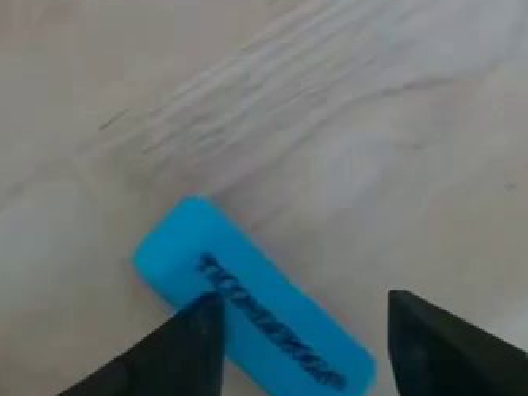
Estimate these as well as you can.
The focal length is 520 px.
<question>Which direction, left or right, aligns the end effector with the light-blue eraser at (254, 317)?
[1] left
[2] right</question>
<answer>1</answer>
<question>Give me the range from the camera to the light-blue eraser at (254, 317).
[1] 0.209 m
[2] 0.426 m
[3] 0.103 m
[4] 0.868 m</question>
<answer>3</answer>
